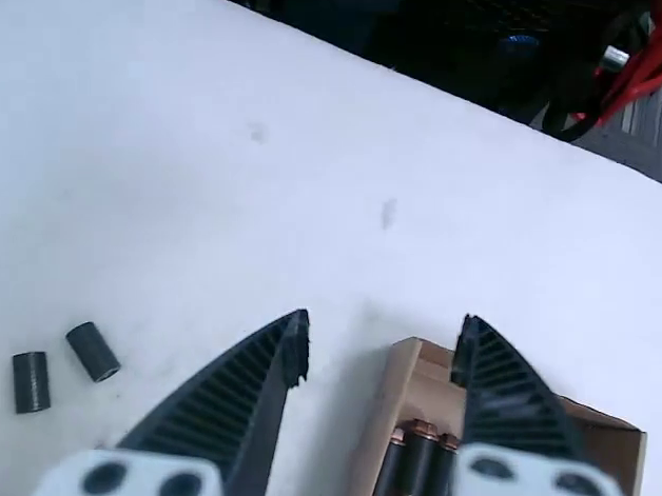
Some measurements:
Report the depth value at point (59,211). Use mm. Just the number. 313
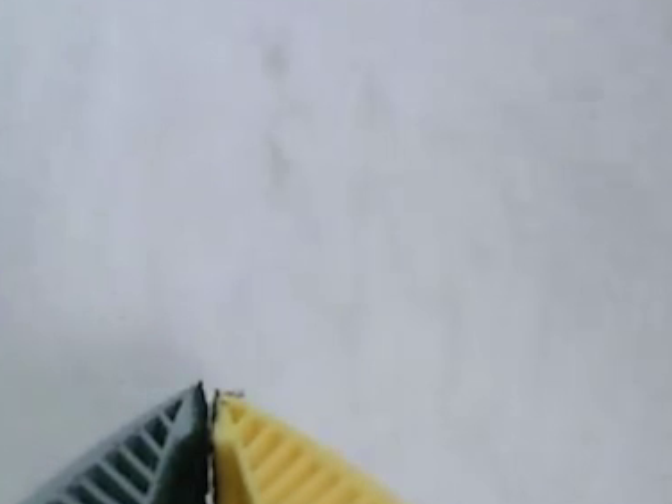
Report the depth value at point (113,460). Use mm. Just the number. 106
